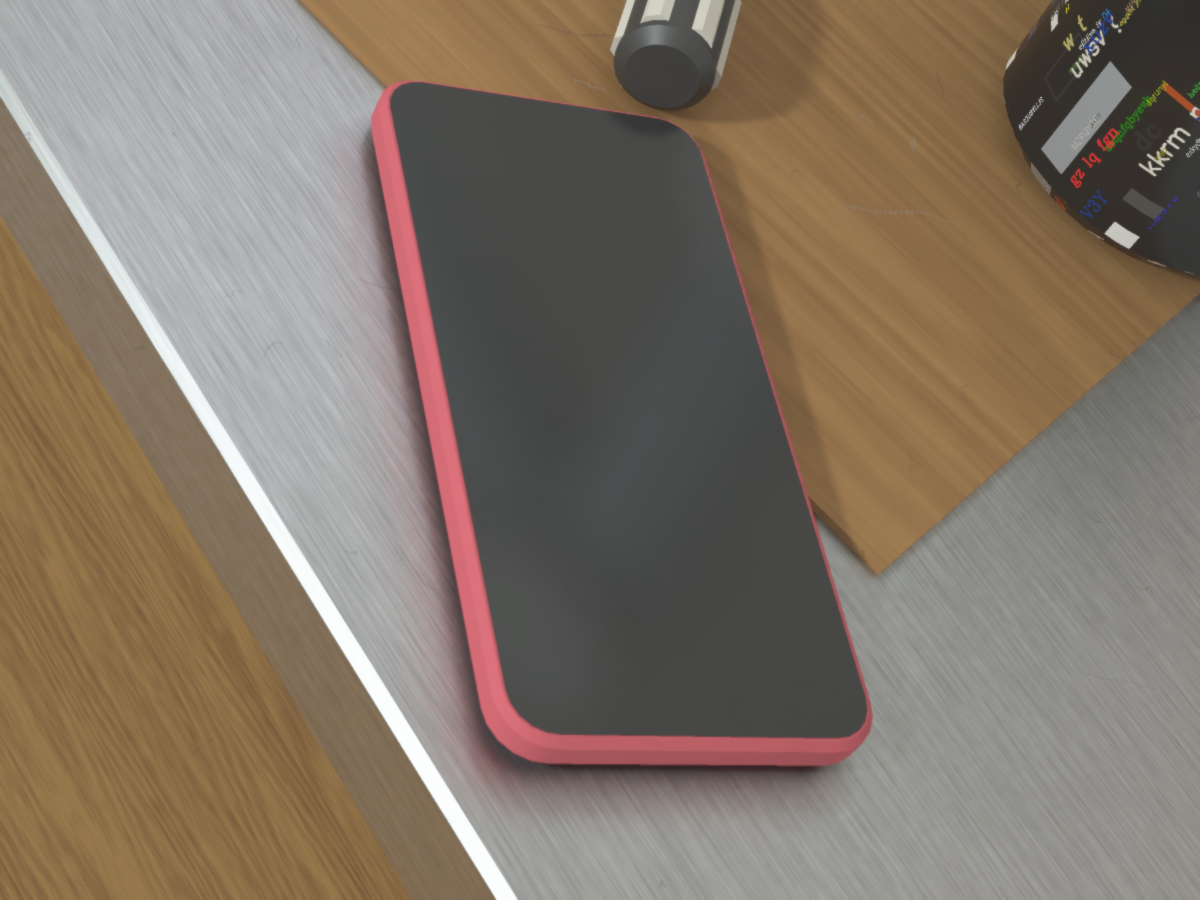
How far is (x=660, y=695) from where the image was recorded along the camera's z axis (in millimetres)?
372

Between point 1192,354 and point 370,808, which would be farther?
point 1192,354

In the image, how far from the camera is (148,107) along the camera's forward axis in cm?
42.2

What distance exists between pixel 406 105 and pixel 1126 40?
17.0 centimetres

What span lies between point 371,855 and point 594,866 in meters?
1.067

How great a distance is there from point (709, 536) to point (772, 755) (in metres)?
0.045

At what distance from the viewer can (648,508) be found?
39.7 cm

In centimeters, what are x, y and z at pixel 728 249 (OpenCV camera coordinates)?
(2.7, -4.3, 45.0)

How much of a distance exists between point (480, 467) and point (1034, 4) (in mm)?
263

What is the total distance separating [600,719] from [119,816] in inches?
40.96

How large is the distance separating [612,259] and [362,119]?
0.201ft

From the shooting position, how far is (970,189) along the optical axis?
512 mm

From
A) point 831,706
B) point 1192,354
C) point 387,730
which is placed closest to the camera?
point 387,730

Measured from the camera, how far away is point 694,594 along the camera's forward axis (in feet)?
1.278

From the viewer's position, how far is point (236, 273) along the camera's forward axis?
40.5 cm

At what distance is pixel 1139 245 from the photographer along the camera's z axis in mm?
511

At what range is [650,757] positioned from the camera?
0.369m

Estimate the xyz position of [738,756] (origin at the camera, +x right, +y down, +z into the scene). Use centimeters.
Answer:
(2.5, 5.4, 37.6)

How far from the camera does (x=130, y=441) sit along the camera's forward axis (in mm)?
1516

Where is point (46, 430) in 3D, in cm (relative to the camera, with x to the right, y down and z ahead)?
(-39.0, -1.4, 149.3)

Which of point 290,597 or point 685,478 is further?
point 685,478

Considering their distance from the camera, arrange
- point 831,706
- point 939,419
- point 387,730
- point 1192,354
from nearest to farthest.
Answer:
point 387,730 → point 831,706 → point 939,419 → point 1192,354

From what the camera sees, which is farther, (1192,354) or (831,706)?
(1192,354)
